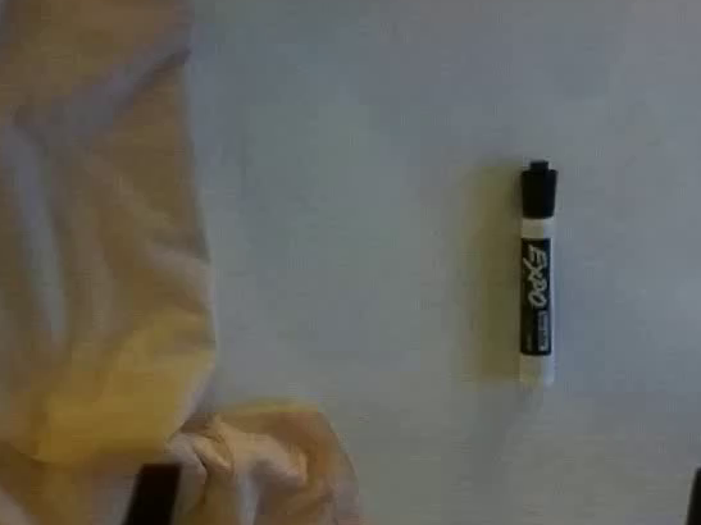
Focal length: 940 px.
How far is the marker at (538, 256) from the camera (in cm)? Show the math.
Actual span ≈ 12.6 cm
Edge pixels: (537, 384), (539, 162)
Span in pixels = √((539 − 537)² + (384 − 162)²) = 222 px
Depth = focal length × actual span / span in pixels = 940 × 12.6 / 222 = 53.4 cm
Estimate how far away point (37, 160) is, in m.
0.453
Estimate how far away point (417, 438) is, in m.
0.537
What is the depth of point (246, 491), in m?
0.514
